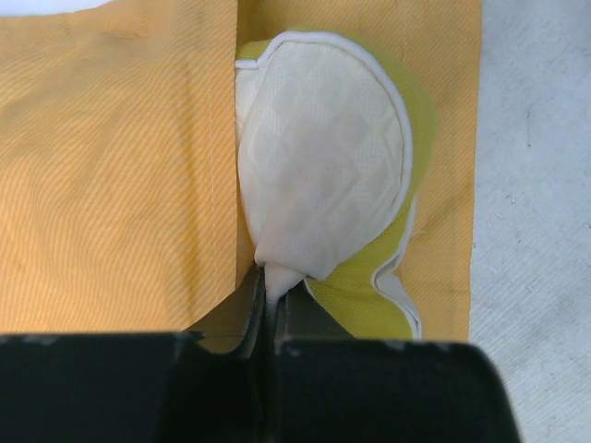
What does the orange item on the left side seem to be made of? Fabric
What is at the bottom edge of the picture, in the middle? Black gripper fingers
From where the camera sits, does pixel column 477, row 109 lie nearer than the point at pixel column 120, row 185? No
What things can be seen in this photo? A black gripper, a quilted white and yellow-green cloth item with pale trim, orange fabric, and a pale grey surface.
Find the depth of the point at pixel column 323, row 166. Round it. 13 centimetres
